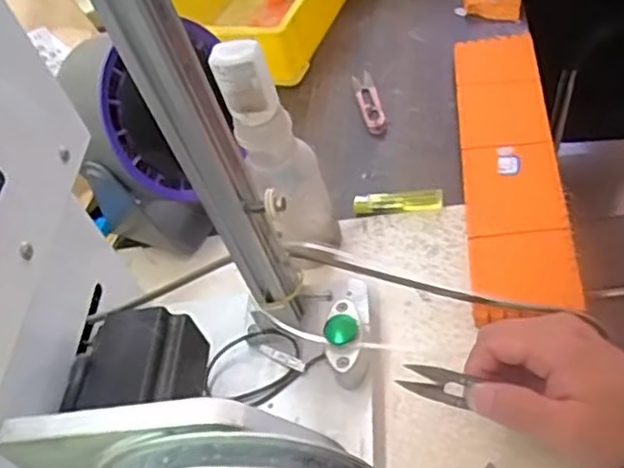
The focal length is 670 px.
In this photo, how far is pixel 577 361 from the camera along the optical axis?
36.4cm

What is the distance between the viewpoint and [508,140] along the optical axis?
58.3 cm

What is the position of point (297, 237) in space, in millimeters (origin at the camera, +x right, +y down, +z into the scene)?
(-11, 3, 529)

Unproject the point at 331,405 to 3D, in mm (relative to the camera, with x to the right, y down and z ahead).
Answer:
(14, 118, 454)

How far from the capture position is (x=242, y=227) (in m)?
0.414

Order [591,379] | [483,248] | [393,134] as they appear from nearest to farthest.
1. [591,379]
2. [483,248]
3. [393,134]

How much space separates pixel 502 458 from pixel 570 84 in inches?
23.60

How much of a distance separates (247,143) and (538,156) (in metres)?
0.255

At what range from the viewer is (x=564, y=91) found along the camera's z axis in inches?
34.62

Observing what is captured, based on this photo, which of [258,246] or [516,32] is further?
[516,32]

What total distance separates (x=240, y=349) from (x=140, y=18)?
0.262 m

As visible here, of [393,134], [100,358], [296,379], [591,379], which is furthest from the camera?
[393,134]

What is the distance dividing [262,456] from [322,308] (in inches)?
10.38

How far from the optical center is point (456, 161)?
593 millimetres

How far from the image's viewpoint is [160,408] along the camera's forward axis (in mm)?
258

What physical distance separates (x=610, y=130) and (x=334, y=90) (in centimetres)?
46.2

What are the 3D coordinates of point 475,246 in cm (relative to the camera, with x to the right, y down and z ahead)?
(13.1, 1.0, 52.3)

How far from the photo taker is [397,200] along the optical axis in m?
0.581

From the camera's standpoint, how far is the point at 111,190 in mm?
547

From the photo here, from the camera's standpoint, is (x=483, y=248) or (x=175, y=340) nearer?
(x=175, y=340)

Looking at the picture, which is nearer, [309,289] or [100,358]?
[100,358]

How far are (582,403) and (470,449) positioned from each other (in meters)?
0.099

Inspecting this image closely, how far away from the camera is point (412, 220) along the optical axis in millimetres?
571
